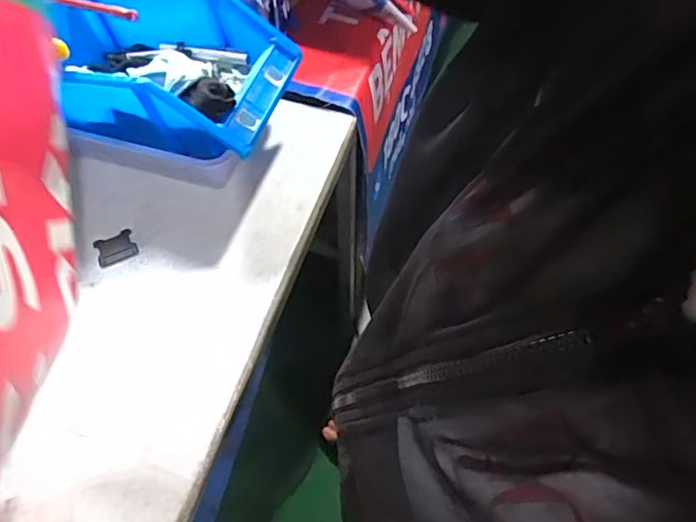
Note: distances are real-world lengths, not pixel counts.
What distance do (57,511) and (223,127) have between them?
1.517ft

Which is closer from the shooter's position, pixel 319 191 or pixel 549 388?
pixel 549 388

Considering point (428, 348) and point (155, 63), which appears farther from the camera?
point (155, 63)

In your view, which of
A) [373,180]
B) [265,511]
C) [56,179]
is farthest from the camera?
[265,511]

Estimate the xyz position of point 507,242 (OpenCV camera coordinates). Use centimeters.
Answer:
(5.9, -0.7, 20.4)

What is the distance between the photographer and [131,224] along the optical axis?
2.490 ft

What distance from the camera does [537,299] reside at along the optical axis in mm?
196

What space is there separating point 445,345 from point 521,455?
0.170 ft

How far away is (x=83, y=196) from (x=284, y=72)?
1.089 feet

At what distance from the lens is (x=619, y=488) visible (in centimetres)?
17.0

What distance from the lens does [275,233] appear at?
29.81 inches

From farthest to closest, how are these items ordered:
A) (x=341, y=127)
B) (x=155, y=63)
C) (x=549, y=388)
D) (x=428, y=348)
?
1. (x=341, y=127)
2. (x=155, y=63)
3. (x=428, y=348)
4. (x=549, y=388)

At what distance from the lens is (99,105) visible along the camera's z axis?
0.70 metres

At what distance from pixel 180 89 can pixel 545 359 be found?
0.62 meters

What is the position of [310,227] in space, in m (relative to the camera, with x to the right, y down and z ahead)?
(-0.051, -0.047, 0.766)

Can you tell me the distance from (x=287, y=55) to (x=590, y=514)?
2.368 ft

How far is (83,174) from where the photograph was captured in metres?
0.80

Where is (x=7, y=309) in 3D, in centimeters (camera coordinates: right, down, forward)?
(-24.3, 3.5, 39.3)

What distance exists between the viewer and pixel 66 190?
1.737 ft

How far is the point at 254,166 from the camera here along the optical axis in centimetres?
81.0

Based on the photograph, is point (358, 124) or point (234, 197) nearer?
point (234, 197)

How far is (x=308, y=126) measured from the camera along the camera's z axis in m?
0.87

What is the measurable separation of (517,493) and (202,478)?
0.46m
